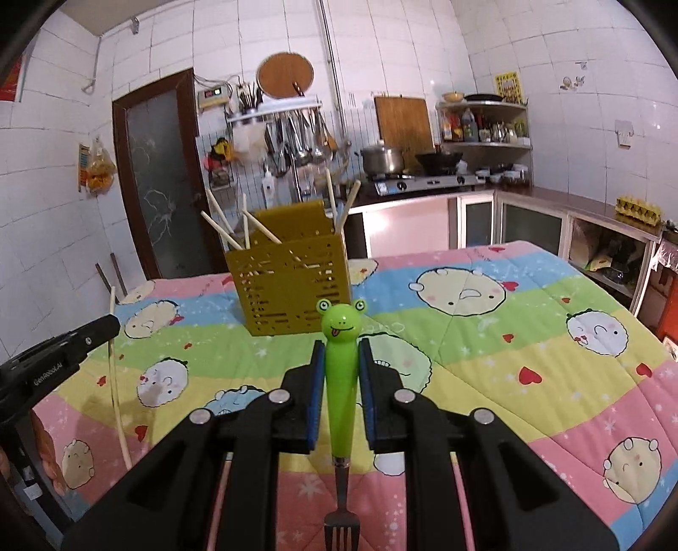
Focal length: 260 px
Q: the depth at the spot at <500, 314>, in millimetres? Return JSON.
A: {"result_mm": 294}
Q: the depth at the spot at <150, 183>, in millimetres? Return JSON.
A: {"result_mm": 1307}
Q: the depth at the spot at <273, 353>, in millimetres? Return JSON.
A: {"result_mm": 315}
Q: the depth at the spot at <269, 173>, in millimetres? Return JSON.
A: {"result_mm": 1473}
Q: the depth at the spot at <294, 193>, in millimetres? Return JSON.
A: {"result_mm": 1569}
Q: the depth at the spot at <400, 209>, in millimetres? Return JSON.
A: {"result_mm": 1292}
